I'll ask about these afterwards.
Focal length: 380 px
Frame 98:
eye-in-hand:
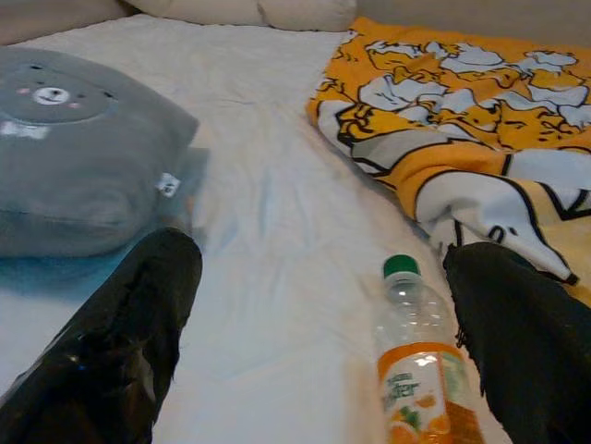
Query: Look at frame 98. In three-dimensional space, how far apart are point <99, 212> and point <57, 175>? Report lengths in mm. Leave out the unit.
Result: 38
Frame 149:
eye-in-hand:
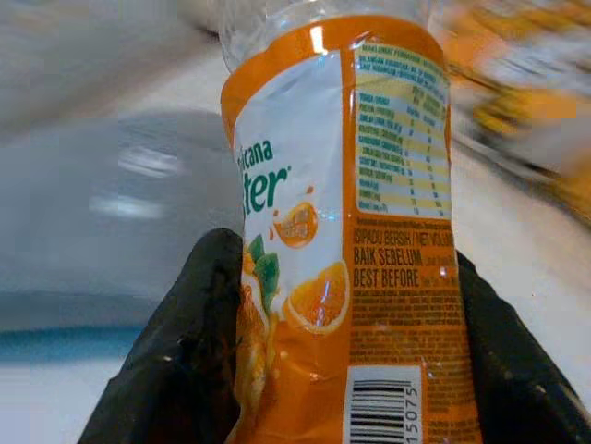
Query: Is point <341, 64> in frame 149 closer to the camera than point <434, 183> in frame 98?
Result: Yep
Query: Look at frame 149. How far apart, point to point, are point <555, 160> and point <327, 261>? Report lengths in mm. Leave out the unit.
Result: 293
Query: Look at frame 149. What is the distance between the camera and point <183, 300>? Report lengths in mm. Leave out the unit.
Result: 66
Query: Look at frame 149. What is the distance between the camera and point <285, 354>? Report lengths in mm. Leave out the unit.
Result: 62
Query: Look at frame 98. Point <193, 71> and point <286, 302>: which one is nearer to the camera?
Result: point <286, 302>
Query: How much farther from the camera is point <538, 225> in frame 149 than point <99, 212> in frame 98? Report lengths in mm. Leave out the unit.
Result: 58
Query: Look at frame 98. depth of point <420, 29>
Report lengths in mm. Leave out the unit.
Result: 1016
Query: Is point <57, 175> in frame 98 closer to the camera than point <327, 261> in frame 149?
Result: Nope
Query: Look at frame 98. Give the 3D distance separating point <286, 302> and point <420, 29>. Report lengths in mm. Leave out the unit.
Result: 982
